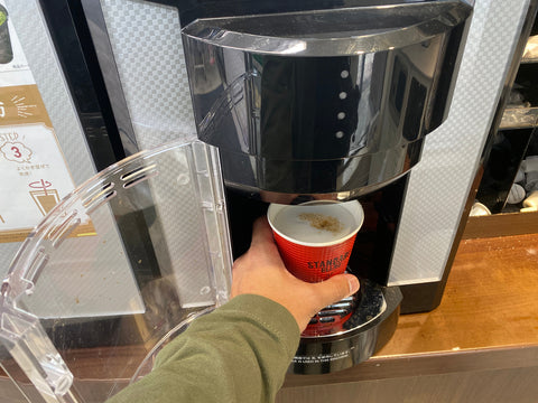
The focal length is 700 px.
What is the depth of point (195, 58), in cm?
48.5
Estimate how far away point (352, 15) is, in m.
0.487
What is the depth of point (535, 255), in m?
0.795
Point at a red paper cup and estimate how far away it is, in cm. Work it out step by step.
Location: (315, 236)
Edges: (277, 243), (359, 228)
Size in the image = sqrt((359 - 277)^2 + (243 - 228)^2) = 83 px
True size: about 7.2 cm
Distance = focal length * true size / size in the image = 700 * 7.2 / 83 = 60.7 cm
